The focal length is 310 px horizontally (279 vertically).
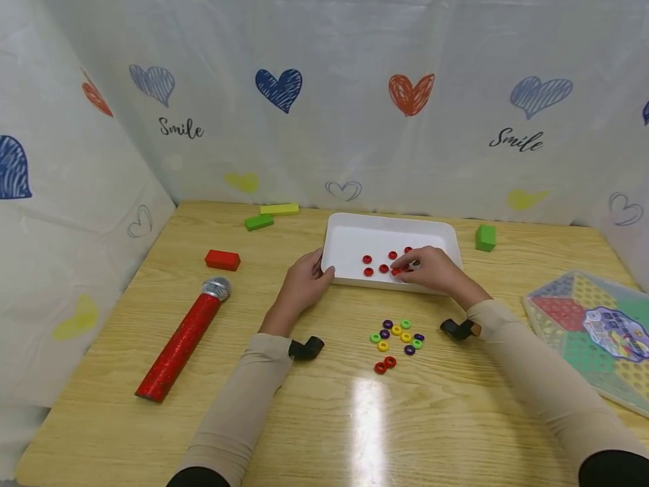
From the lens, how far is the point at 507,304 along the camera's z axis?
1.947 ft

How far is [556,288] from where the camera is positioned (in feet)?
1.998

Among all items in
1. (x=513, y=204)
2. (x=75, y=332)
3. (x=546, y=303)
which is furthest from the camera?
(x=513, y=204)

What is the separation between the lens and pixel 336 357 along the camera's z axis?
20.36 inches

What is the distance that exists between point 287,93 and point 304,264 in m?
0.318

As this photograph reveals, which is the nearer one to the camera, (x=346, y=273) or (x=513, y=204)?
(x=346, y=273)

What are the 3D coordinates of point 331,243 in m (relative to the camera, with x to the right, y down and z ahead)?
(0.014, 0.000, 0.654)

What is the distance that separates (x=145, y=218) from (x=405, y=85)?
1.813 ft

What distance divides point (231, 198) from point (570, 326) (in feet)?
2.415

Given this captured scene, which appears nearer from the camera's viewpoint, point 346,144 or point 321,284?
point 321,284

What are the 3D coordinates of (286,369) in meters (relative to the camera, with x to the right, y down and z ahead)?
(-0.056, 0.209, 0.467)

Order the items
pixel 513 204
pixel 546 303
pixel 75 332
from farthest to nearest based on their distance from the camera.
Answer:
1. pixel 513 204
2. pixel 546 303
3. pixel 75 332

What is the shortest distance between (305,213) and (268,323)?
13.14 inches

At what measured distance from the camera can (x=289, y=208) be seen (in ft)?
2.456

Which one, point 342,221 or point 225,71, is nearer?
point 225,71

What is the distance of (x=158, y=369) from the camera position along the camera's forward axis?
1.500 feet

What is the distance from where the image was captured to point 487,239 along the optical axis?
0.672 metres

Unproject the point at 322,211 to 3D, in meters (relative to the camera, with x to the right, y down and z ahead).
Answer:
(-0.005, -0.087, 0.766)

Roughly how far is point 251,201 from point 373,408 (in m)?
0.541

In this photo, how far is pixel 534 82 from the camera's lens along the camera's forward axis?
1.578 ft

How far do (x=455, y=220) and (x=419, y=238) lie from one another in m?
0.149

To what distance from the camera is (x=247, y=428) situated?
0.402 meters

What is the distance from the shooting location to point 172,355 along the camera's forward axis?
18.79 inches
